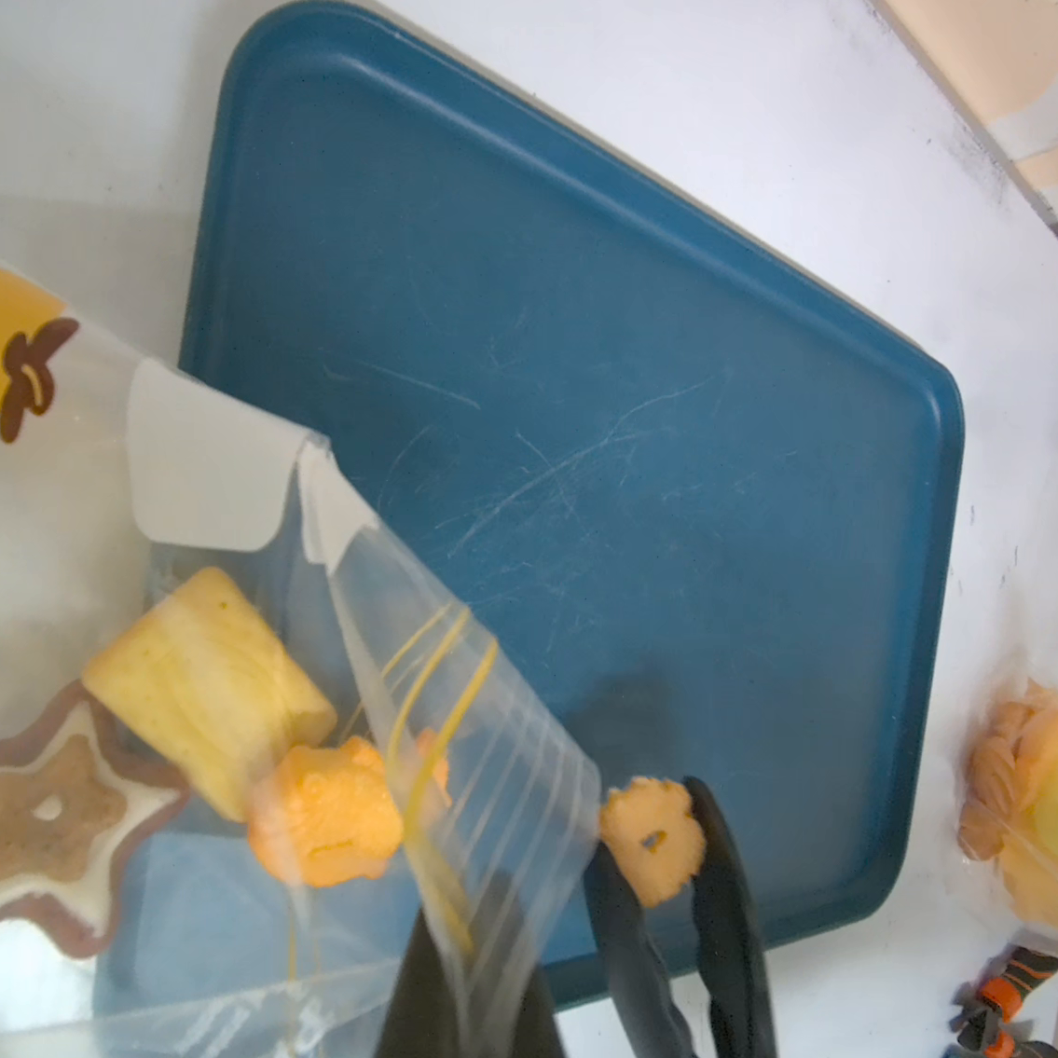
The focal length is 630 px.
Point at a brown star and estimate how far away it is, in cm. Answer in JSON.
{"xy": [42, 805], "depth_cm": 14.2}
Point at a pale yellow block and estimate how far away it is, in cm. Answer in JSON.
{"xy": [191, 693], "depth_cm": 14.2}
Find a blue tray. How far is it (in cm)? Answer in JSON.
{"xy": [652, 445], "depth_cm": 22.9}
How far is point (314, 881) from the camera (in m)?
0.157
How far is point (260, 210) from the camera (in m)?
0.158
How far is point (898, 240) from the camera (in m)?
0.314
